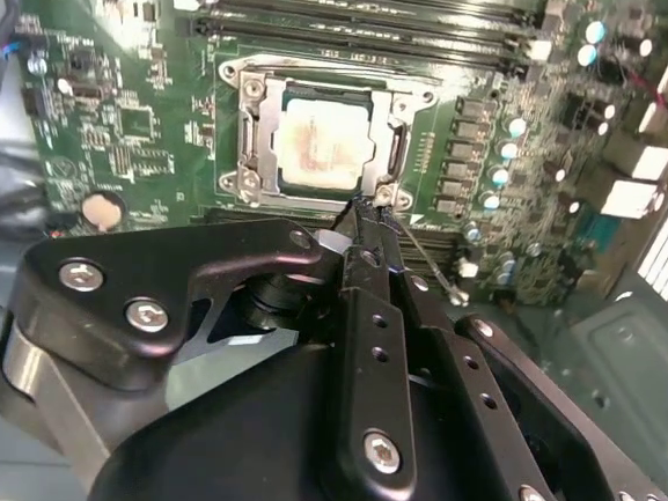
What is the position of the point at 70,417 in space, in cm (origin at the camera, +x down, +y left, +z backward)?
(2.4, 3.8, -6.5)

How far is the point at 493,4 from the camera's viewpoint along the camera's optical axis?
19.6 cm

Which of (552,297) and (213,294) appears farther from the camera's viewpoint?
(552,297)

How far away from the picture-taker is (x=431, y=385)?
0.298ft

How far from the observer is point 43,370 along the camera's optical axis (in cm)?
6.8

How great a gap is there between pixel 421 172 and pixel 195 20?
0.417ft

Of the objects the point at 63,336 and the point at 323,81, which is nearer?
the point at 63,336

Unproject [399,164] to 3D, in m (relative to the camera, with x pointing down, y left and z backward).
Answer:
(-0.043, -0.033, -0.232)

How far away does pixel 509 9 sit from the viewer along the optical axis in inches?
7.74

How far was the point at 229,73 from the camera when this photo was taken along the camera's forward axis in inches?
8.37

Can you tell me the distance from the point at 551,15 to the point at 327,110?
0.10m

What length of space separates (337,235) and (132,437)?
0.285 ft

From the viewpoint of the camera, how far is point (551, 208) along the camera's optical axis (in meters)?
0.25

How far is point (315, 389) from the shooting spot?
7.7cm

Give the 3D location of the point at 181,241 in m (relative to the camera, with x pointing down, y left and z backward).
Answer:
(-0.002, 0.029, -0.089)

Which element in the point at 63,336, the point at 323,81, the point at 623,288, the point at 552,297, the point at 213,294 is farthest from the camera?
the point at 552,297

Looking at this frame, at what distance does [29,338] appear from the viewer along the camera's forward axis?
68mm

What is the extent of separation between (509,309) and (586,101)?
0.402 ft

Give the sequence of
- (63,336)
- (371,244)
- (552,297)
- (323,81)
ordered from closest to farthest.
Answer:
(63,336), (371,244), (323,81), (552,297)

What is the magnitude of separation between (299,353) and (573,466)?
0.06 metres

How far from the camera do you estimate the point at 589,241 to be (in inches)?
10.16

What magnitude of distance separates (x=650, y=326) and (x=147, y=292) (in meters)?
0.22

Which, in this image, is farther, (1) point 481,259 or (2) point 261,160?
(1) point 481,259
